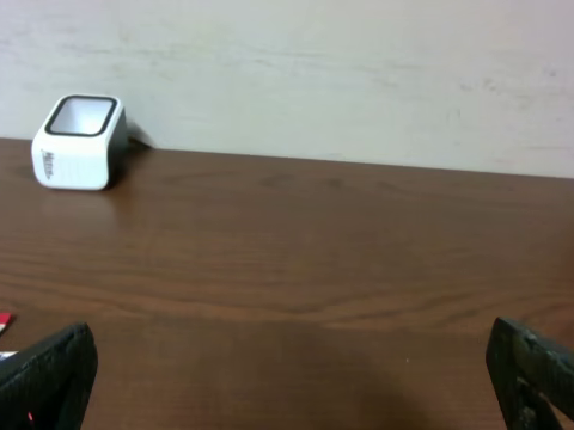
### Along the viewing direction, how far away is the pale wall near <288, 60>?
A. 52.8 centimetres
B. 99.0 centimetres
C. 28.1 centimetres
A. 52.8 centimetres

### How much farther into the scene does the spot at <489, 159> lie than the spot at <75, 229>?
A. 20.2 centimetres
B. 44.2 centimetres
A. 20.2 centimetres

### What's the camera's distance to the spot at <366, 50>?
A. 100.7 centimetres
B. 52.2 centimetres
B. 52.2 centimetres

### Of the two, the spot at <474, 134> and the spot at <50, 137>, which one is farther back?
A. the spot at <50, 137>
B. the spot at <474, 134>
B. the spot at <474, 134>

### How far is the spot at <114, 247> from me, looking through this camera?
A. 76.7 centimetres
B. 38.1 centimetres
B. 38.1 centimetres

